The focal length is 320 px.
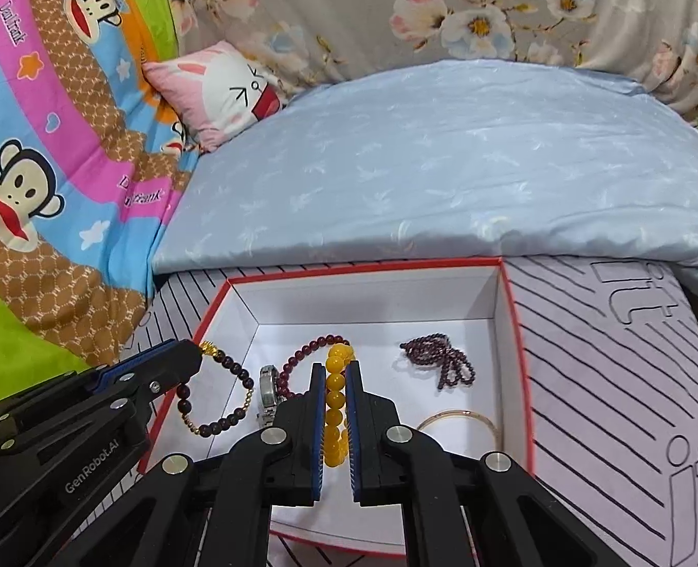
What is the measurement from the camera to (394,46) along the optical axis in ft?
2.506

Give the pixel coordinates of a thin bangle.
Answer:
(463,418)

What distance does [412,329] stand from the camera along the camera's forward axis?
0.257 m

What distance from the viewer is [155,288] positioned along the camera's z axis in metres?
0.429

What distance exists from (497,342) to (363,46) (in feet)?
3.119

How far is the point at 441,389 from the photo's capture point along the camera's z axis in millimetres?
213

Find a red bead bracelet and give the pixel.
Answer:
(307,351)

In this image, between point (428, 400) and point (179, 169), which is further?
point (179, 169)

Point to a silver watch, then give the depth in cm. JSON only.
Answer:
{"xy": [269, 392], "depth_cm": 23.3}

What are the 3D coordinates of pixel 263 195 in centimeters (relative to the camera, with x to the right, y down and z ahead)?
(-12.3, -12.8, 43.8)

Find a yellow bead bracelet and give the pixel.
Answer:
(335, 402)

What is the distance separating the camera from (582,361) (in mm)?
190

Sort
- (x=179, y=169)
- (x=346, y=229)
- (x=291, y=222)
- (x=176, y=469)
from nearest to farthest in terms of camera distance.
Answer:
1. (x=176, y=469)
2. (x=346, y=229)
3. (x=291, y=222)
4. (x=179, y=169)

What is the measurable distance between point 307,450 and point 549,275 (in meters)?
0.273

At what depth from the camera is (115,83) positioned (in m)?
0.476

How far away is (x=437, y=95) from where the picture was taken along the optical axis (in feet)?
2.021

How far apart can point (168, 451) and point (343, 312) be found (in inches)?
7.11

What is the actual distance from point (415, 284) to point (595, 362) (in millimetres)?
159

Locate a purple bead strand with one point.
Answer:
(438, 359)

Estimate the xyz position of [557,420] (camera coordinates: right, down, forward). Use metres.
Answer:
(0.143, 0.091, 0.168)

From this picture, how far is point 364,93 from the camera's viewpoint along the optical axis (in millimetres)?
746

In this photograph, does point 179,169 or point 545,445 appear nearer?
point 545,445

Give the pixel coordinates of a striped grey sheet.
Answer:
(618, 361)
